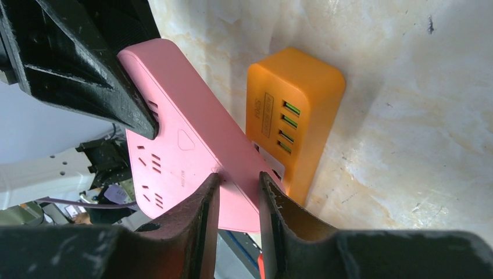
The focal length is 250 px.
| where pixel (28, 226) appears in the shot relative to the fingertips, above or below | Below. |
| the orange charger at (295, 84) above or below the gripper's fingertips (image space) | Above. |
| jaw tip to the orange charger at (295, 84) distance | 6 centimetres. |
